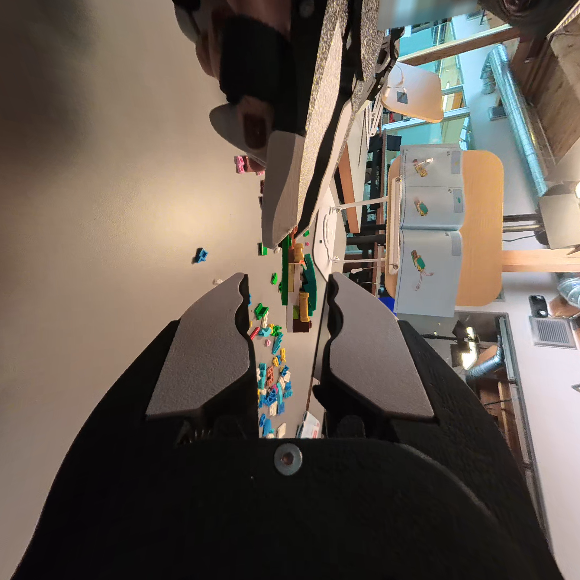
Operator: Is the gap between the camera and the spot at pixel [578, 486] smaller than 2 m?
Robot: no
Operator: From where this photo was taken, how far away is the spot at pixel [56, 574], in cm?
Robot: 3.6 cm
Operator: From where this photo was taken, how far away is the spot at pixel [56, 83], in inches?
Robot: 4.8 in
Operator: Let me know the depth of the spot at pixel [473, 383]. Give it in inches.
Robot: 164.0 in
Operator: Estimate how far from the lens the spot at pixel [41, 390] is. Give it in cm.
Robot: 12.1 cm
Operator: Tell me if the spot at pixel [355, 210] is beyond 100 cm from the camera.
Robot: no
